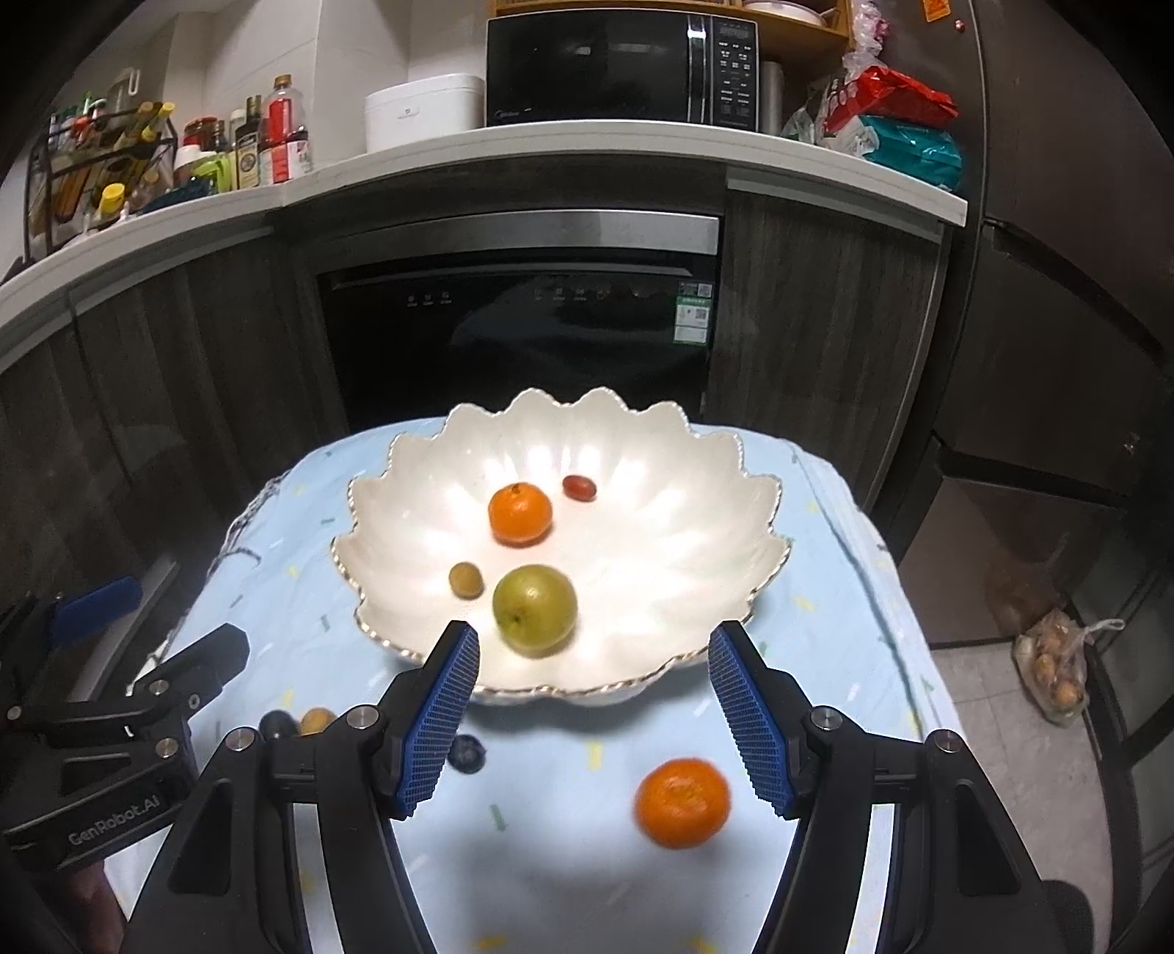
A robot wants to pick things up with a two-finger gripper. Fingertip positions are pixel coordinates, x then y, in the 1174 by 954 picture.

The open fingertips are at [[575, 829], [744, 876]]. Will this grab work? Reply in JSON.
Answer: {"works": false, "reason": "slips"}

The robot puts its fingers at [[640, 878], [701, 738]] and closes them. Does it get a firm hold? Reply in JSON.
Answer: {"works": true}

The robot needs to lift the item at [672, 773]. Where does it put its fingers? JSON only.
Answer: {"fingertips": [[627, 769], [733, 843]]}

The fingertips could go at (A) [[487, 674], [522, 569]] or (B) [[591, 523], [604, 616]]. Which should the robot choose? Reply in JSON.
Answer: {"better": "A", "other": "misses"}

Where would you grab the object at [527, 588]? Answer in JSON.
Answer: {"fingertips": [[470, 612], [605, 608]]}

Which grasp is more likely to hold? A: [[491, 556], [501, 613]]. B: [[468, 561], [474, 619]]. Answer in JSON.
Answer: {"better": "B", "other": "slips"}

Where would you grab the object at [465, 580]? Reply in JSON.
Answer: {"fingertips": [[434, 602], [503, 575]]}

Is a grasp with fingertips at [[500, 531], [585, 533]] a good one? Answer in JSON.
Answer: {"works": false, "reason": "finger_hits_object"}

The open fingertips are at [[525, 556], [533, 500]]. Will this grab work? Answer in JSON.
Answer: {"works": true}

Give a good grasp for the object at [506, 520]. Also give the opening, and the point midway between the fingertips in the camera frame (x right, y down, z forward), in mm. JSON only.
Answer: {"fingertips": [[473, 552], [566, 503]], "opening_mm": 82, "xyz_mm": [-52, 15, 326]}

